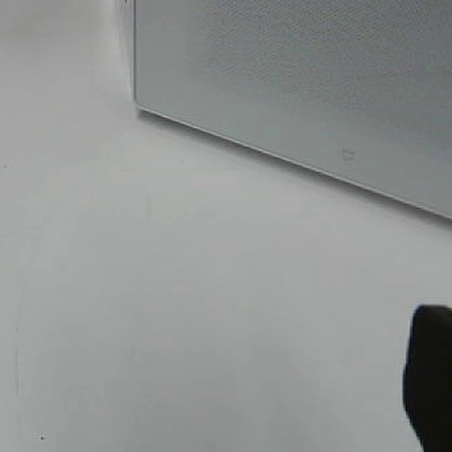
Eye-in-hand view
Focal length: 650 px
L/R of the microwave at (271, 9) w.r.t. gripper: right
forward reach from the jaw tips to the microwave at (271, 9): 30.8 cm
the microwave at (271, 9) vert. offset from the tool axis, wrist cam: up 4.7 cm
